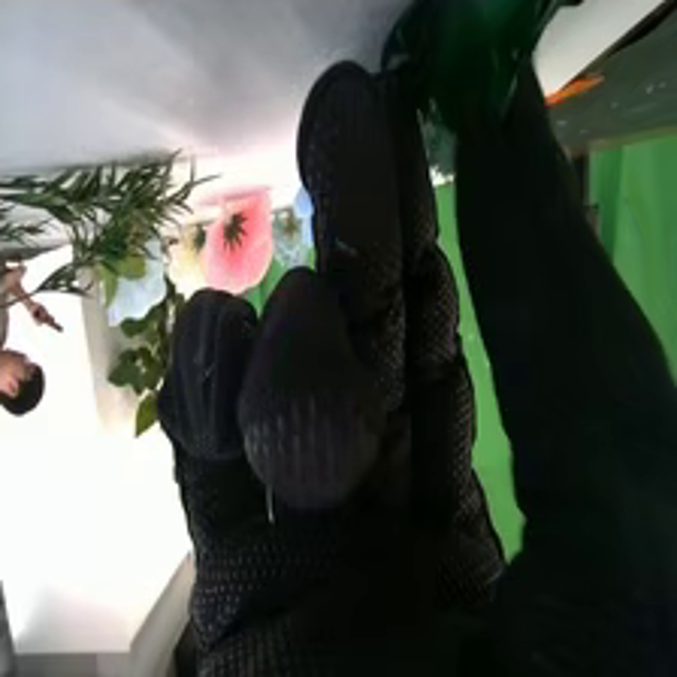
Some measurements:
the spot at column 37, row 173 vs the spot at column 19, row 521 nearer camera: the spot at column 37, row 173
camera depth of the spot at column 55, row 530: 2.58 meters
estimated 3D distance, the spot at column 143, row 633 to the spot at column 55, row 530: 0.79 meters
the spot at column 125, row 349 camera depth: 2.65 meters
